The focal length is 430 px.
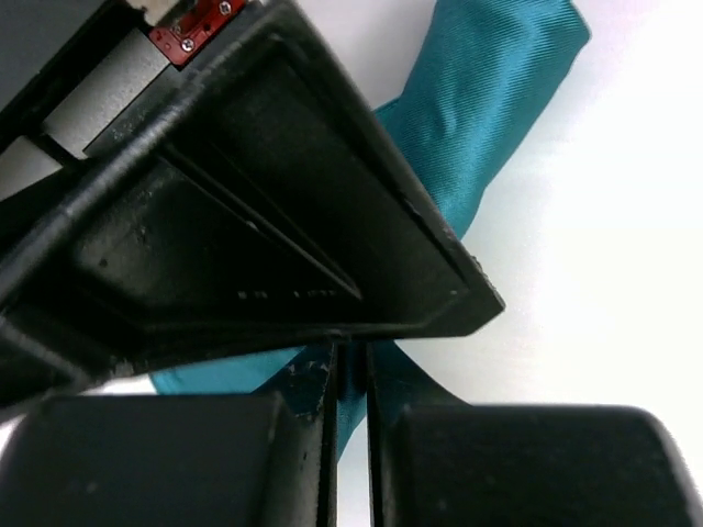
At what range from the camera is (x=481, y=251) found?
146 millimetres

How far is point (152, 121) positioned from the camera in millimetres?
61

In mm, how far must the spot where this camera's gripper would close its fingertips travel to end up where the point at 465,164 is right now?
65

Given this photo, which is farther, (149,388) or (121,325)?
(149,388)

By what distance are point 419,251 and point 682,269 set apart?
3.73 inches

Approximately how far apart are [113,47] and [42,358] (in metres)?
0.06

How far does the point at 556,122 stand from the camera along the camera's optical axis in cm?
13.2

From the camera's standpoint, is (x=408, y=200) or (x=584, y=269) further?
(x=584, y=269)

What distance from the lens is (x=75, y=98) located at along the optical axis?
8.6 centimetres

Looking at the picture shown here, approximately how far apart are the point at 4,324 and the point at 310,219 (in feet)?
0.16

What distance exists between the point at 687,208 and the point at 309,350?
0.377 feet

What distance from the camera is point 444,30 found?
0.371 feet

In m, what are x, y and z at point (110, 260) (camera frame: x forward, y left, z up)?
(0.068, 0.040, 0.001)

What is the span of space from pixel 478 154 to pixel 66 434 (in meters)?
0.10

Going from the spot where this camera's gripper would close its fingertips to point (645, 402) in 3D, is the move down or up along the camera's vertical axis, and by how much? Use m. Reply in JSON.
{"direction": "down", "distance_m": 0.025}

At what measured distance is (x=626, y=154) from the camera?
12.6cm

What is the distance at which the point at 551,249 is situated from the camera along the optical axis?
0.452ft

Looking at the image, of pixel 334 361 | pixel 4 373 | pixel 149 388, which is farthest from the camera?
pixel 149 388

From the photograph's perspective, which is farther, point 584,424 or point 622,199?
point 622,199

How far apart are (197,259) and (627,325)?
12.9 cm

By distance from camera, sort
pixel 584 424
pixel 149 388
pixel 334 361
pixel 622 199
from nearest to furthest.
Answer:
pixel 584 424 < pixel 334 361 < pixel 622 199 < pixel 149 388

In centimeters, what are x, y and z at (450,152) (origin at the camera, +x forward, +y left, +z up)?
(11.2, -2.4, 2.9)

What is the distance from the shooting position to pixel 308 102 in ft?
0.21

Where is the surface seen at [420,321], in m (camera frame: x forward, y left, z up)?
(0.093, -0.013, -0.012)

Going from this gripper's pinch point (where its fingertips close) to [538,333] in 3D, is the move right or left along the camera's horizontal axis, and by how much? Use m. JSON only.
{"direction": "right", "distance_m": 0.062}

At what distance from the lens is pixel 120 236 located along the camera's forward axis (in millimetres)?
67

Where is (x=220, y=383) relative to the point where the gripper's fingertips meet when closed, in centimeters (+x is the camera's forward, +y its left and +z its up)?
(3.0, 5.6, -3.1)
